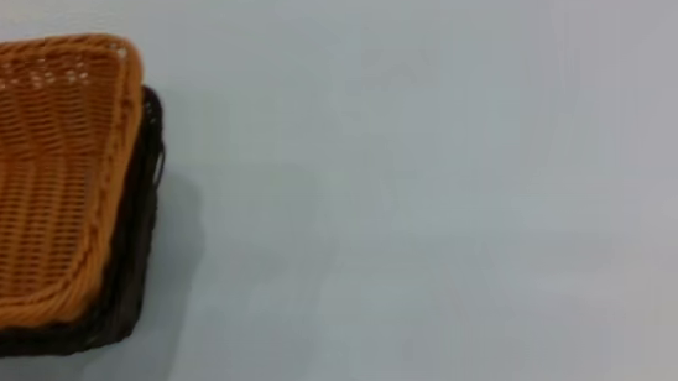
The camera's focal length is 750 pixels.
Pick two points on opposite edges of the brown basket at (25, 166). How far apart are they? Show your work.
Actual size ≈ 21.5 cm
Edge pixels: (25, 41), (25, 355)
Size in the image = 355 − 41 = 314 px
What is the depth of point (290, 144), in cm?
59.6
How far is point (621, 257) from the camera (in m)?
0.514
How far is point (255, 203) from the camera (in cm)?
57.0
